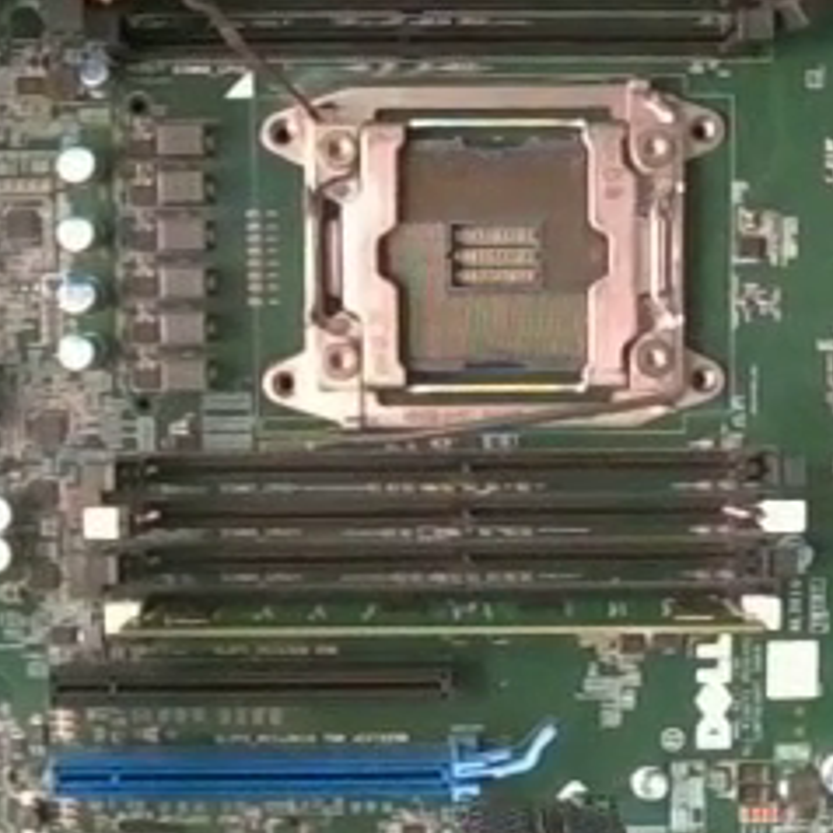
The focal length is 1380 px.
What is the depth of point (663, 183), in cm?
30.9
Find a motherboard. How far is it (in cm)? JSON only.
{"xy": [467, 355], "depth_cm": 31.2}
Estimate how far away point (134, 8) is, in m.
0.306
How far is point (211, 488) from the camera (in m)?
0.315
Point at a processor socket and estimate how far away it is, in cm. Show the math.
Position in the image: (491, 222)
Edges: (306, 257), (680, 257)
Size in the image = 680 - 306 = 374 px
Real size ≈ 8.4 cm
Distance from the camera = focal length * real size / size in the image = 1380 * 8.4 / 374 = 31.0 cm
